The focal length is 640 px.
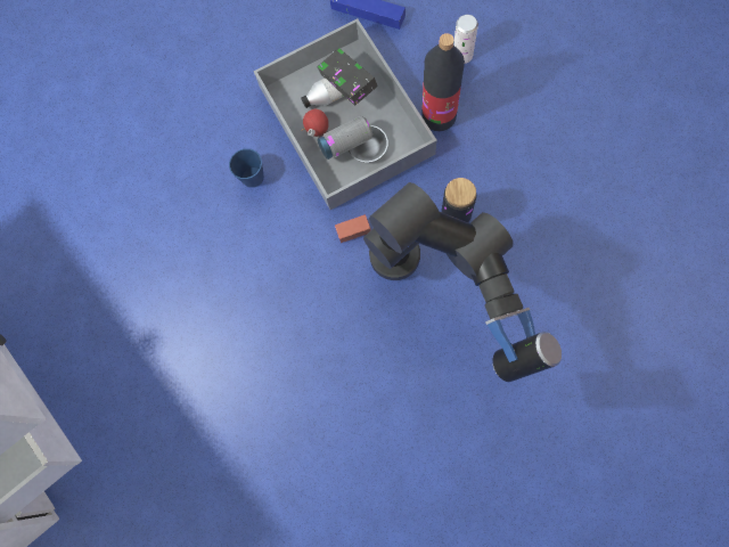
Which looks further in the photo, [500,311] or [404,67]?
[404,67]

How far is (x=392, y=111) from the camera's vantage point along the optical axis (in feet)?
5.357

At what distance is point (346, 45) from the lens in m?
1.694

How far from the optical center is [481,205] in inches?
61.05

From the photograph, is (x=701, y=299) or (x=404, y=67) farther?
(x=404, y=67)

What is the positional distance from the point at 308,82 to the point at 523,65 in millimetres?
562

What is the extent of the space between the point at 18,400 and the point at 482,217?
2.825ft

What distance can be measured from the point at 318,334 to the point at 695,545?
0.914 m

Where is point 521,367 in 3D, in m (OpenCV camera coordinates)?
(0.291, 0.175, 1.184)

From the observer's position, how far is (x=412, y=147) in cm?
160.1

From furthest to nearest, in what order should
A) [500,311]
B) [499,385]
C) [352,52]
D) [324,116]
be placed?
[352,52] > [324,116] > [499,385] > [500,311]

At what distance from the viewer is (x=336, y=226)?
5.004 feet

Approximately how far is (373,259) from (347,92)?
408mm

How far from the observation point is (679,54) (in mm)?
1630

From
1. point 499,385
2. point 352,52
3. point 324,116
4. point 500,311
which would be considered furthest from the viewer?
point 352,52

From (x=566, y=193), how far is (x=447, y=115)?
34.6 cm

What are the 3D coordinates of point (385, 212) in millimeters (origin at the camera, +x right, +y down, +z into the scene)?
(39, -112, 1167)

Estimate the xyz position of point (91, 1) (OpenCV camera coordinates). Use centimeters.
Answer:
(-76.7, -76.4, 178.9)

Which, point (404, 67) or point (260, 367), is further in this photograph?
point (404, 67)

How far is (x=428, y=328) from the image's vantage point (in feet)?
4.842

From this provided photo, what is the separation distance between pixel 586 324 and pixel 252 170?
89.0 cm

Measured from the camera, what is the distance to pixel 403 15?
1.690m

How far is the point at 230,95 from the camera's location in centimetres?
167.8
